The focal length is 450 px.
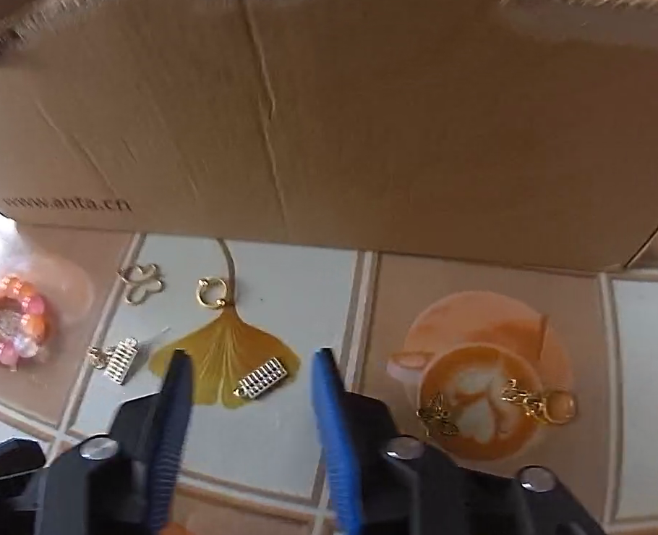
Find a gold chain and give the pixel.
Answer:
(539, 402)

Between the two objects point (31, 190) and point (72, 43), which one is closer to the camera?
point (72, 43)

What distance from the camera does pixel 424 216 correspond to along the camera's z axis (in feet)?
0.462

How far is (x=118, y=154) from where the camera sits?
0.130m

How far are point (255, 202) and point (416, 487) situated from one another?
0.104 m

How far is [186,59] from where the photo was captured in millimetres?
94

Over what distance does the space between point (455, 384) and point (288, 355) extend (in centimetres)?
5.6

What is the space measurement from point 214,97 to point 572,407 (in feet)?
0.478

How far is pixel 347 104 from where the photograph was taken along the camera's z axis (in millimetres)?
104

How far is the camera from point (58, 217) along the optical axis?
0.172 metres

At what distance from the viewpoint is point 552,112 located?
95mm

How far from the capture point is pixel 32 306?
6.07 inches

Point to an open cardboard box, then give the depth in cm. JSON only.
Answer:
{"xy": [354, 107], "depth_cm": 10.5}

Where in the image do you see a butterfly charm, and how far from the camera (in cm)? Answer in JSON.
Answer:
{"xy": [437, 418], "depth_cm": 13.2}

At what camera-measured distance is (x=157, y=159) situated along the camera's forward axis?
131mm

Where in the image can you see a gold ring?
(211,292)

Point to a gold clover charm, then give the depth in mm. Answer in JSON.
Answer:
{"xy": [141, 282], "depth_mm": 163}

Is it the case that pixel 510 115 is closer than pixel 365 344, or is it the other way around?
pixel 510 115

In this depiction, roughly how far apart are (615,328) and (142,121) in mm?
177

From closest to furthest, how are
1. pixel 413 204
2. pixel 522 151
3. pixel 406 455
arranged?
pixel 406 455, pixel 522 151, pixel 413 204

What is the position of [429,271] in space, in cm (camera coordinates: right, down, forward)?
(3.6, 0.2, 15.9)

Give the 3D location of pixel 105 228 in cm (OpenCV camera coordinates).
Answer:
(-9.7, -1.7, 17.6)
